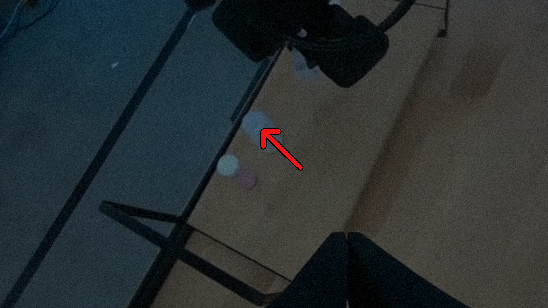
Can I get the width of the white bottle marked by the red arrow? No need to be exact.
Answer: 4 centimeters or so.
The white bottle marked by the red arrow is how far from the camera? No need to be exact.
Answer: The white bottle marked by the red arrow sits about 43 centimeters away.
